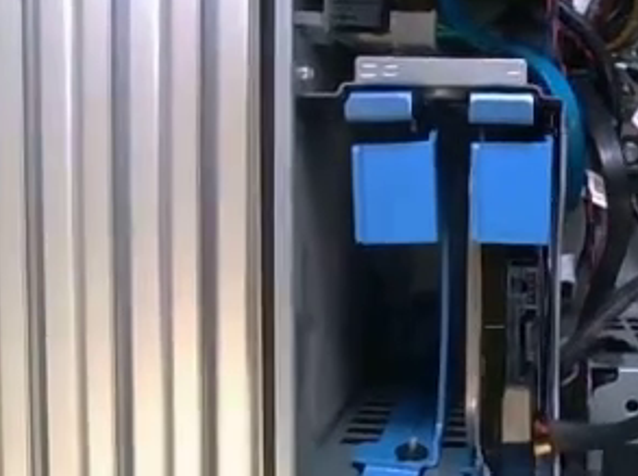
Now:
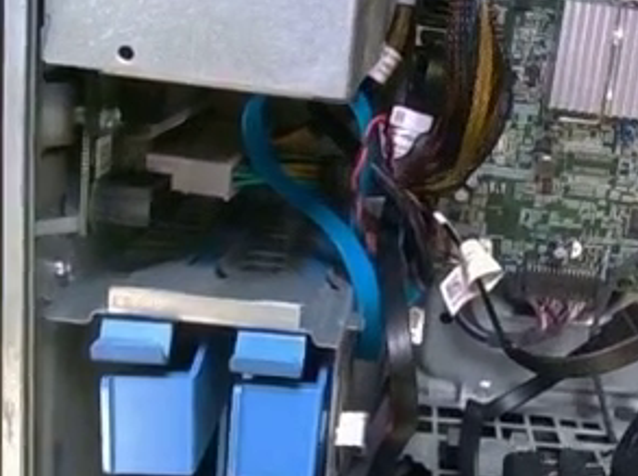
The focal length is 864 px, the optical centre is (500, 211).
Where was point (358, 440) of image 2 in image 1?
[569, 275]
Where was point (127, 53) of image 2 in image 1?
out of view
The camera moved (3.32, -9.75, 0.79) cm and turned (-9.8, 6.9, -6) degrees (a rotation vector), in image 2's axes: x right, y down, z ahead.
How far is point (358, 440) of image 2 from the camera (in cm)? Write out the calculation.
Match in image 1: (569, 275)
Lens distortion: small
Corrected for the turn = (569, 275) rotated by (9.8, -6.9, 6) degrees = (465, 128)
Shift in y = 128 − 440 = -312 px
Pixels from centre = 128 − 211 = -83 px
Depth = (focal length × move down − pixels from centre × move ahead) ÷ shift = (864 × (-9.75) − (-83) × 0.79) ÷ (-312) = (-8424 − (-65.57)) ÷ (-312) = -8358.43 ÷ (-312) = 26.8 cm
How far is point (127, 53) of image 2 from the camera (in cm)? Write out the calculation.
Match in image 1: out of view, so can't triangulate
Depth ≈ 17.4 cm
